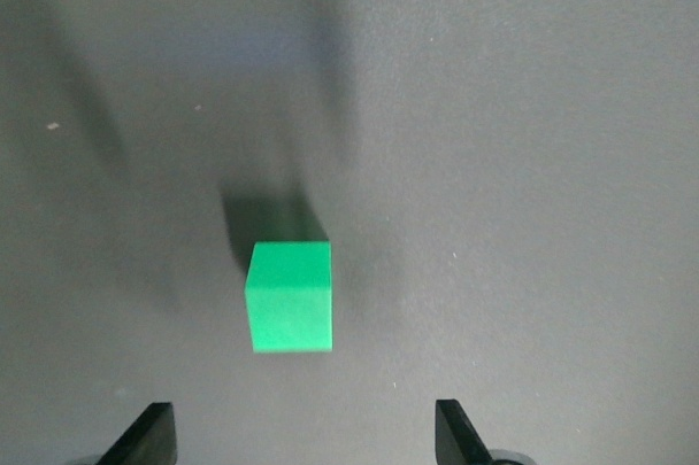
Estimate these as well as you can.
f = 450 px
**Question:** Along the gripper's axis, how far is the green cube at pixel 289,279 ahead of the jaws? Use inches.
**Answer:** 0.9 in forward.

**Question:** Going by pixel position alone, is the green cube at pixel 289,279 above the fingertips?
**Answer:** Yes.

